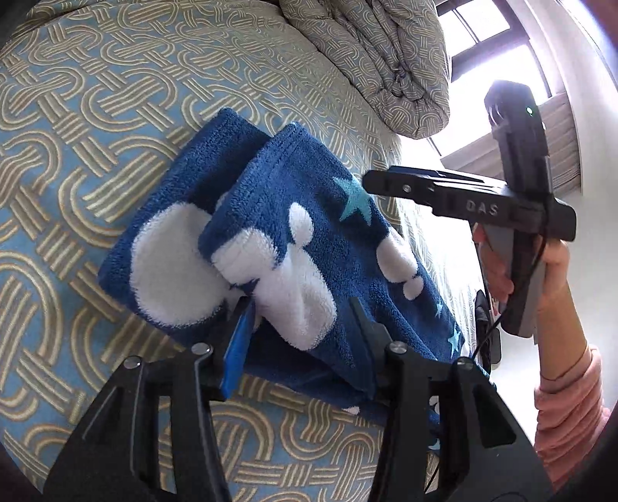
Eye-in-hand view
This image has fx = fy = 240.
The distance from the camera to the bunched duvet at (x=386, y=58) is 47.6 cm.
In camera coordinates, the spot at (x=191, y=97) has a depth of 15.5 cm.
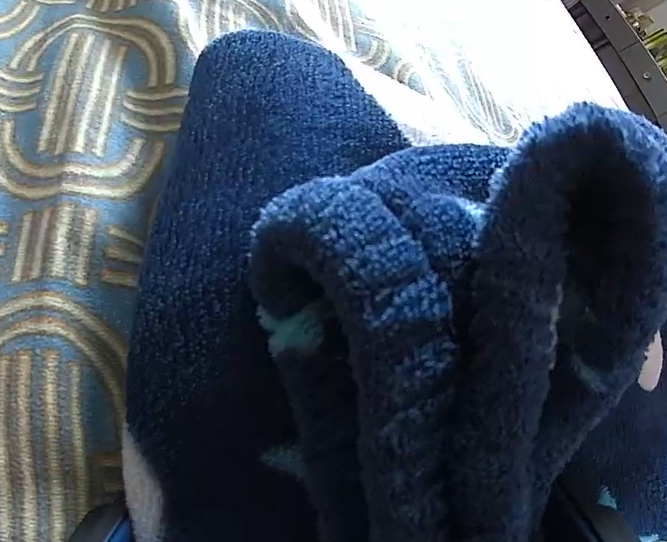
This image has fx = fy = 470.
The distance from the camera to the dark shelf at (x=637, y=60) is 187.8 cm.
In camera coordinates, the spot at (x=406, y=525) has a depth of 5.9 cm.
